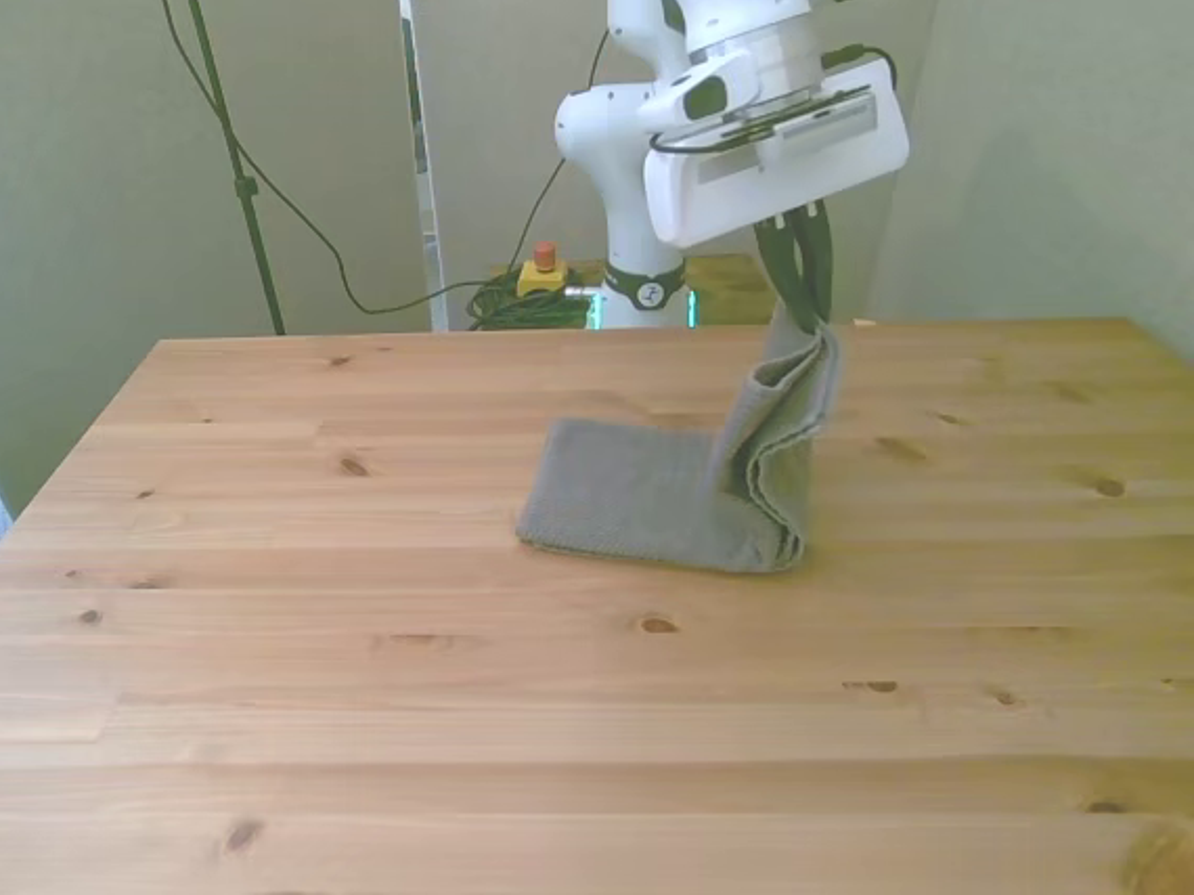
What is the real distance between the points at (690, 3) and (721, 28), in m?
0.032
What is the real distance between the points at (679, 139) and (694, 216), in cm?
5.5
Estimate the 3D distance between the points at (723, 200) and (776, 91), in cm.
7.8
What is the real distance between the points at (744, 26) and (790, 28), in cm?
3.0
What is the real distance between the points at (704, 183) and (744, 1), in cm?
11.7
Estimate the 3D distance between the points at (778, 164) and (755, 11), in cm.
10.5
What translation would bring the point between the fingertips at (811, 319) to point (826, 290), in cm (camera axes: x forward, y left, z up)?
-1.5, -0.6, 2.1
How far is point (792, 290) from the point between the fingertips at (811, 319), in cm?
3.5
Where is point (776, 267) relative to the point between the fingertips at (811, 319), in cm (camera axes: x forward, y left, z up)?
-1.6, 3.3, 3.9
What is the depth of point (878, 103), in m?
0.600
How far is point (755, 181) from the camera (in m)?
0.589
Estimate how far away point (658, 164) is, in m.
0.579
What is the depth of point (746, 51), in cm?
54.8
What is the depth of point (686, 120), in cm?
55.2
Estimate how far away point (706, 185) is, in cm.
58.1
